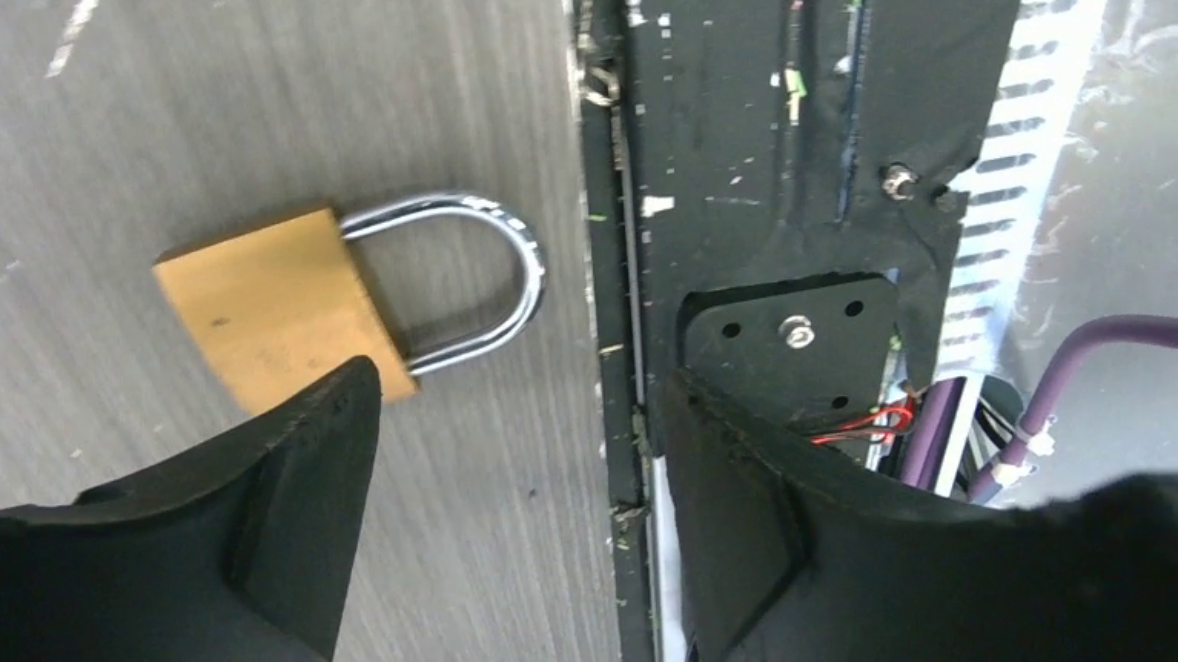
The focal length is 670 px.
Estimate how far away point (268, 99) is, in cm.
16.8
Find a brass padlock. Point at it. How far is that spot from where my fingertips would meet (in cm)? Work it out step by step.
Where the fingertips would meet: pixel (515, 377), depth ≈ 14.9 cm
Brass padlock: pixel (266, 294), depth ≈ 17.8 cm
Forward = object depth - fingertip depth = 17.8 - 14.9 = 2.9 cm
Right of the fingertips ≈ -6.7 cm
Down from the fingertips ≈ -1.9 cm
Distance = √(forward² + right² + down²) = √(2.9² + (-6.7)² + (-1.9)²) = 7.5 cm
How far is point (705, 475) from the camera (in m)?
0.11
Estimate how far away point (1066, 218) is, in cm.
21.0
